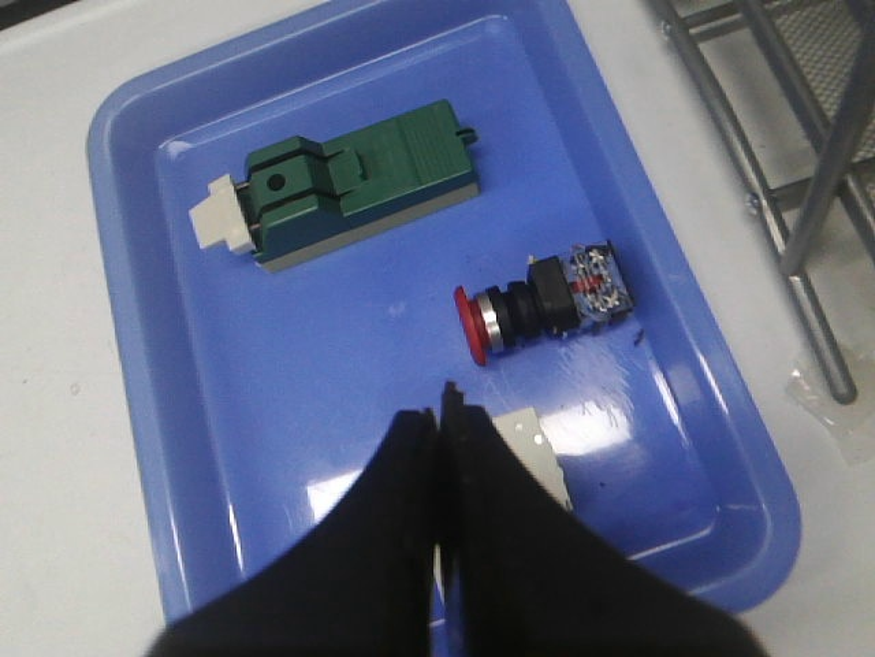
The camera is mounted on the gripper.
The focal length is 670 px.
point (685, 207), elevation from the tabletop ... 0 millimeters
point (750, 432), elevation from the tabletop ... 32 millimeters
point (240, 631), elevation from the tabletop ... 261 millimeters
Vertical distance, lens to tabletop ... 322 millimeters
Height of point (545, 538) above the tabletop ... 243 millimeters
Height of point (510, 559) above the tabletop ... 248 millimeters
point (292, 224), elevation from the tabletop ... 45 millimeters
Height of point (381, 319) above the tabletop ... 0 millimeters
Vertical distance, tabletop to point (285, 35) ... 32 millimeters
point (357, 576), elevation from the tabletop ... 251 millimeters
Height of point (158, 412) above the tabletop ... 27 millimeters
